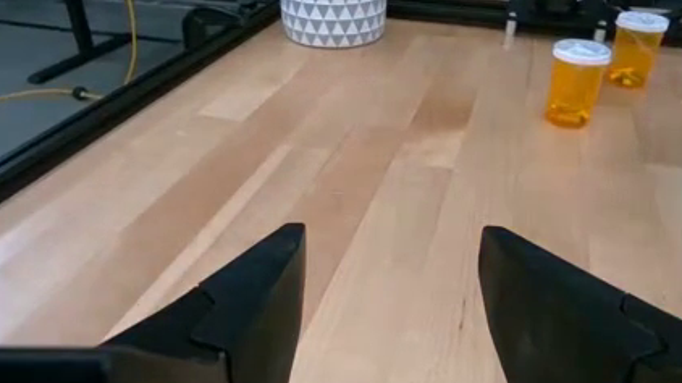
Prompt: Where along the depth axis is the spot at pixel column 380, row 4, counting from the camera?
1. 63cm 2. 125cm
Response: 1. 63cm

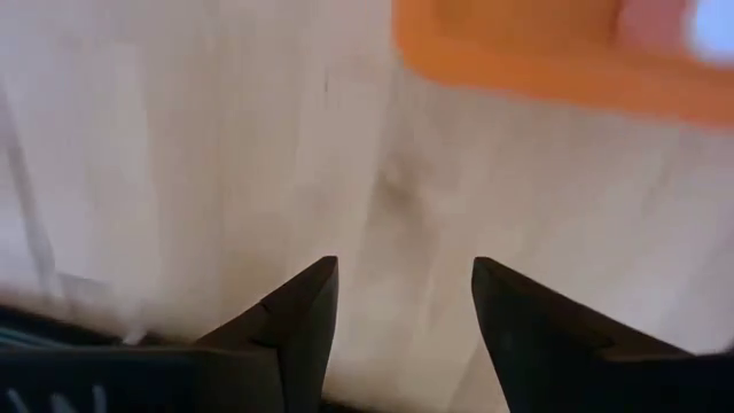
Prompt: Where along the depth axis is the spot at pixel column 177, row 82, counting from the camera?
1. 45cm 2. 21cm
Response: 2. 21cm

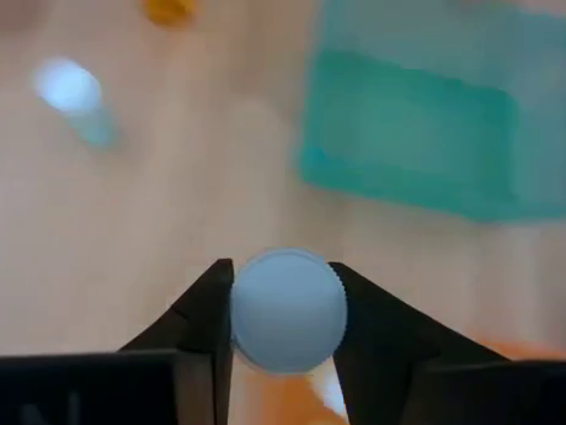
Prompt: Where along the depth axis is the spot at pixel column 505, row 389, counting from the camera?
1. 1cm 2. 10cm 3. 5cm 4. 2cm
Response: 3. 5cm

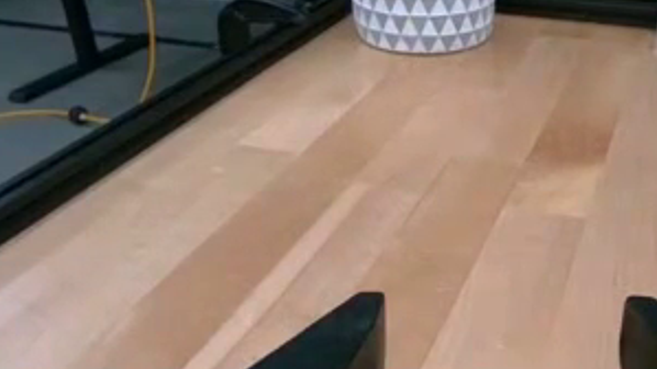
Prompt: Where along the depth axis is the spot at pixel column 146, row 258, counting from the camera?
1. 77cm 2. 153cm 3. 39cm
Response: 3. 39cm

